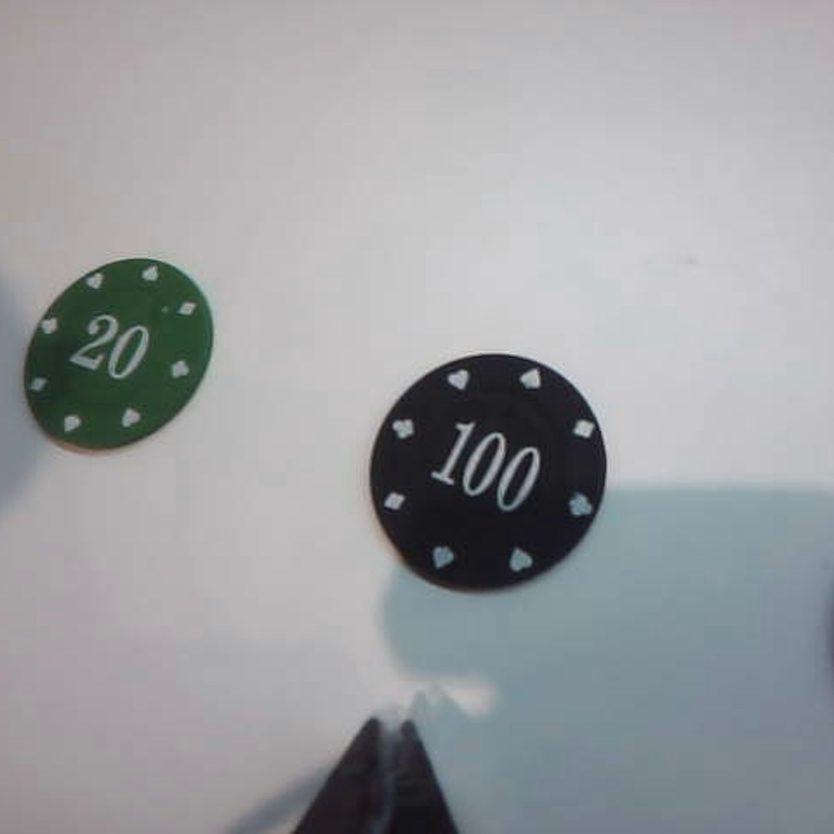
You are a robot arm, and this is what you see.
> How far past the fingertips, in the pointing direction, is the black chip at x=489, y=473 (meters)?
0.041 meters
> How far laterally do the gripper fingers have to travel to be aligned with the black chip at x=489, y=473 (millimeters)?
Right: 12 millimeters
